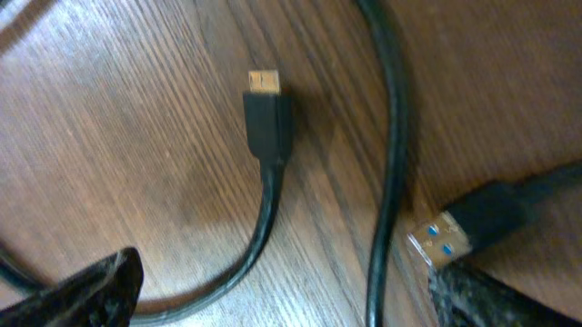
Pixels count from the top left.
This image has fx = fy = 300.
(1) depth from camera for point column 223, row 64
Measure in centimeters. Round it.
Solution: 10 centimeters
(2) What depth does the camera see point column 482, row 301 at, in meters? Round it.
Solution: 0.07 meters
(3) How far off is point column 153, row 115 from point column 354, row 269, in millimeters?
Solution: 93 millimeters
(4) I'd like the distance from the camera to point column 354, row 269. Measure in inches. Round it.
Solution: 4 inches
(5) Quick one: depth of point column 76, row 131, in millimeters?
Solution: 117 millimeters
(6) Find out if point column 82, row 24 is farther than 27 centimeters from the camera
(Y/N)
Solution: N
